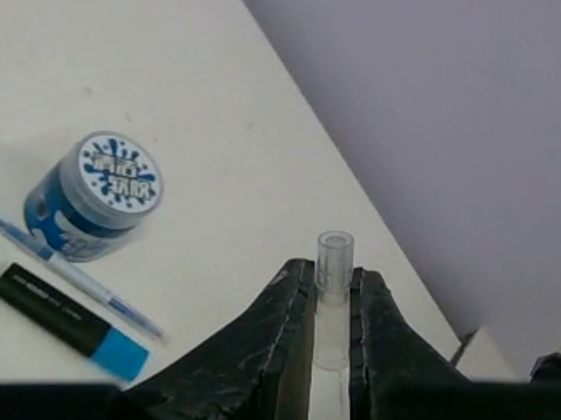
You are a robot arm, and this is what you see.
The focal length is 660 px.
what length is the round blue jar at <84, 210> 8.7 cm
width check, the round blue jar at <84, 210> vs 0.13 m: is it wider no
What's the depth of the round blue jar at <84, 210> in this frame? 40.7 cm
